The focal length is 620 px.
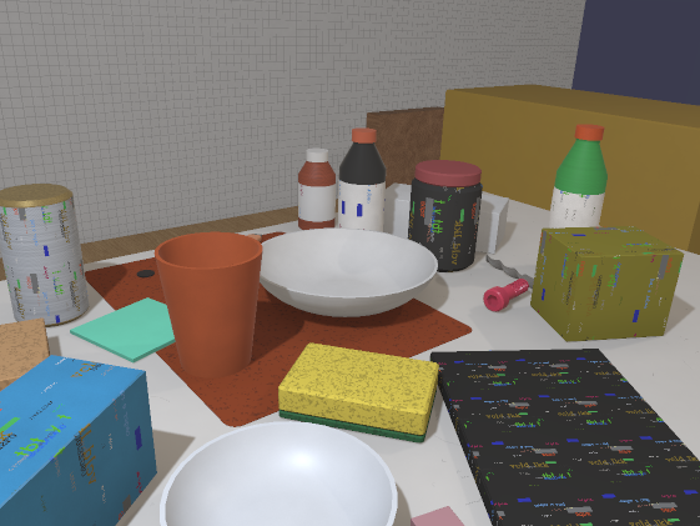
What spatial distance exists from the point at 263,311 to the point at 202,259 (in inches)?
4.31

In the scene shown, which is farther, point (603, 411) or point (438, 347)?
point (438, 347)

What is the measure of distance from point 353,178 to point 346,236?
7.4cm

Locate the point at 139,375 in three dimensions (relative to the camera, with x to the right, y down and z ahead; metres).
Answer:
(-0.125, 0.067, 0.372)

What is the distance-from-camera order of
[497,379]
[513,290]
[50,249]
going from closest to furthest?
[497,379]
[50,249]
[513,290]

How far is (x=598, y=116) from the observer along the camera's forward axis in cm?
148.9

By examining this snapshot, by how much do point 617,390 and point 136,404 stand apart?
0.361 m

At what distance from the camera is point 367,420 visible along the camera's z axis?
445 mm

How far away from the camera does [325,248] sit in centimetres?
73.1

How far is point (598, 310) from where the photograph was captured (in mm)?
580

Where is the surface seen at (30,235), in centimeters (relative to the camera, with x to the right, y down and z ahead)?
(-27.8, -2.4, 54.9)

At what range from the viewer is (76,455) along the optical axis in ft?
1.052

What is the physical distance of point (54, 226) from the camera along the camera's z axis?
1.829 ft

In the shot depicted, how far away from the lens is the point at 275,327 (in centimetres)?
59.8

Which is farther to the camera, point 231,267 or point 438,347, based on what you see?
point 438,347

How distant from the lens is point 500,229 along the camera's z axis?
2.699ft

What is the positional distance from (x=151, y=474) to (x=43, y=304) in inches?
9.91

